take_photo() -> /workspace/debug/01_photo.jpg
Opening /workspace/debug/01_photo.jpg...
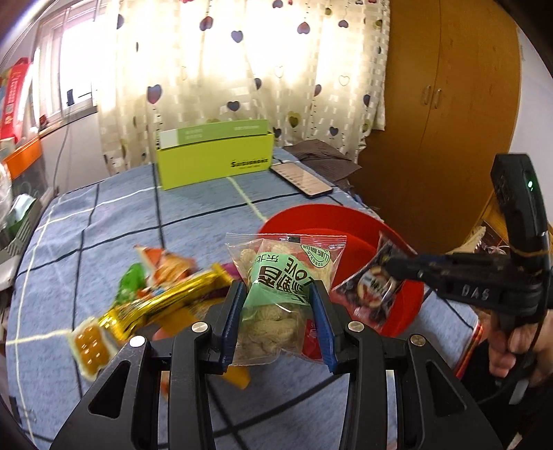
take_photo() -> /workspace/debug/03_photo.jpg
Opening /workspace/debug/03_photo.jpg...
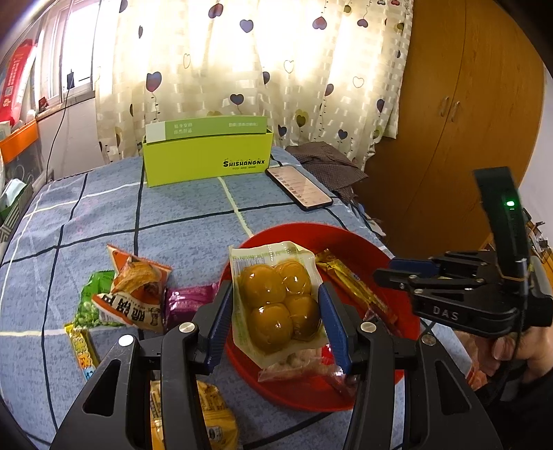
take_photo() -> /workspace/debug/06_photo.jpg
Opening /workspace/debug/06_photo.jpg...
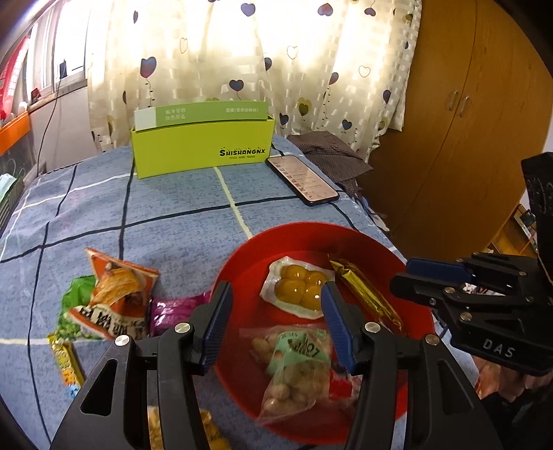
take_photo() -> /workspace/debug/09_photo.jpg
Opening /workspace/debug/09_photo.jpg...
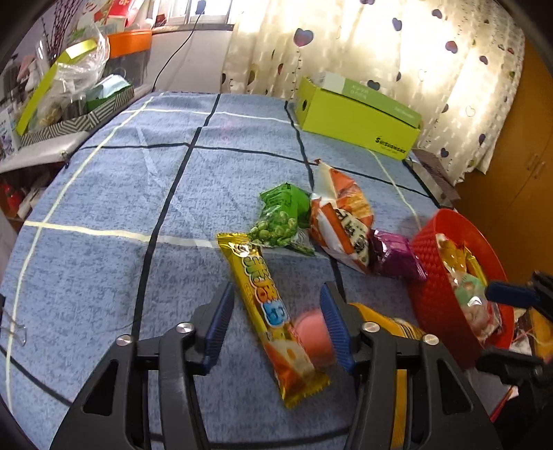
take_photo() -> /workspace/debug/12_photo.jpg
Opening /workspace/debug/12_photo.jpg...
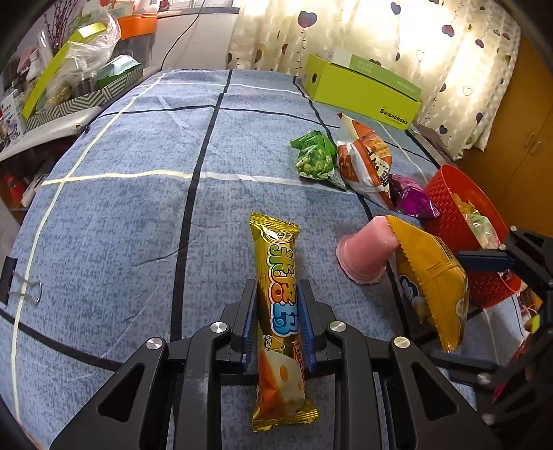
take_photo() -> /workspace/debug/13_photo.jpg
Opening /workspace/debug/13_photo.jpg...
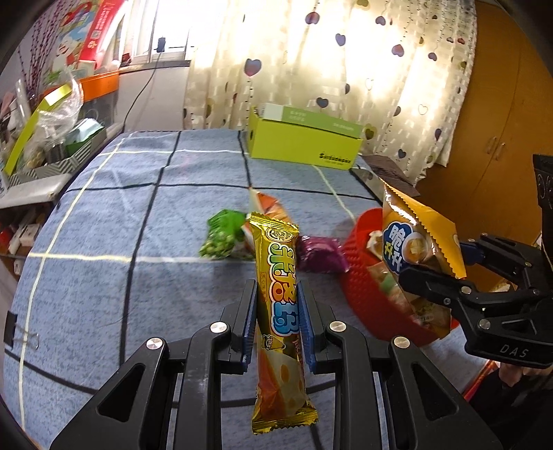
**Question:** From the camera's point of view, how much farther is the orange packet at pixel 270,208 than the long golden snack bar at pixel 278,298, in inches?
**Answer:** 5.4

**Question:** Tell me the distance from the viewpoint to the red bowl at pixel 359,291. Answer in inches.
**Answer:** 8.4

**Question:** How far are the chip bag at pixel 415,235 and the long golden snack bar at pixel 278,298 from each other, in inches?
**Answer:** 3.8

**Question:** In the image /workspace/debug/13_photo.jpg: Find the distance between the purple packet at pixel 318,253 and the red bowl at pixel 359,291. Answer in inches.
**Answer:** 2.6

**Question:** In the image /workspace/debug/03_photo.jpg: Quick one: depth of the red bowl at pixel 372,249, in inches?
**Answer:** 10.0

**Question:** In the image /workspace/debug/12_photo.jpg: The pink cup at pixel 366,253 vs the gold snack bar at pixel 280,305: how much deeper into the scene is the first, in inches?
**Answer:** 1.2

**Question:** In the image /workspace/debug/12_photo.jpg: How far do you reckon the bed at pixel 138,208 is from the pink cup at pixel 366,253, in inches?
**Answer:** 6.9

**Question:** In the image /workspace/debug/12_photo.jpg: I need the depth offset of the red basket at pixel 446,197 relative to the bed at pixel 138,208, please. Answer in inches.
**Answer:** 1.2

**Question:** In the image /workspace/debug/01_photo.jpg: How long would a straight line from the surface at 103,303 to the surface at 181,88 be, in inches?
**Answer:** 24.5

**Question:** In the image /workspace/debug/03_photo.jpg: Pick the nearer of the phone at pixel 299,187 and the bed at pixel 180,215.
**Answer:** bed

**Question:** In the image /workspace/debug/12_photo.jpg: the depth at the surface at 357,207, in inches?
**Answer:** 7.7

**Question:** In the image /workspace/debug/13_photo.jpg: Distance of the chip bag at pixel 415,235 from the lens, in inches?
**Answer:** 4.7

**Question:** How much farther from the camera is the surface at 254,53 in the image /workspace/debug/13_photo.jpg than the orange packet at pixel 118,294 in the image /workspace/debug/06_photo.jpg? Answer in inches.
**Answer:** 14.0

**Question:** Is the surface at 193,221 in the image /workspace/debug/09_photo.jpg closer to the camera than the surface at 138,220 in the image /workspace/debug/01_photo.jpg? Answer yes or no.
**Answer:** yes

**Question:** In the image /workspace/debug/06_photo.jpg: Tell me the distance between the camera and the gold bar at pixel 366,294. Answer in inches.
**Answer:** 8.2

